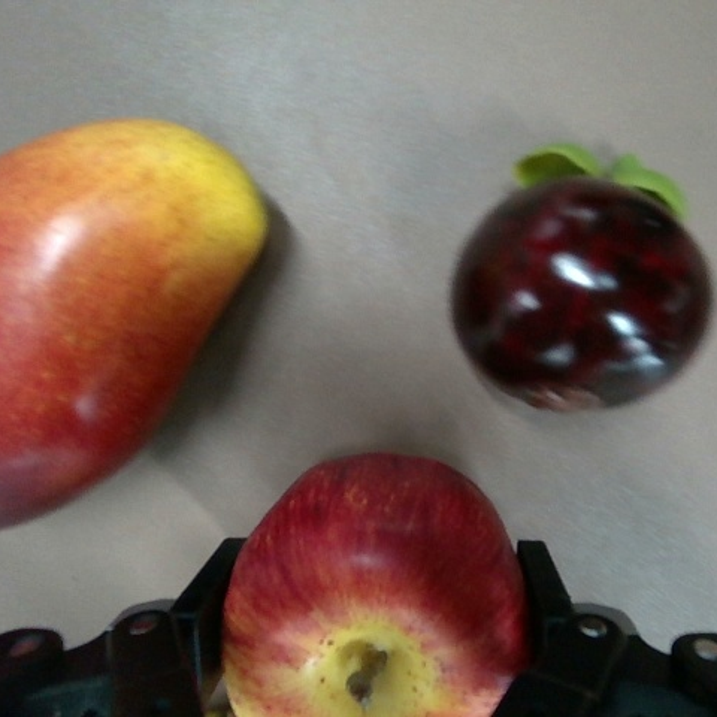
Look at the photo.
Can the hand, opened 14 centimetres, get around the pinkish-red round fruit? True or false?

True.

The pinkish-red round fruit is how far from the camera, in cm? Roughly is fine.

13

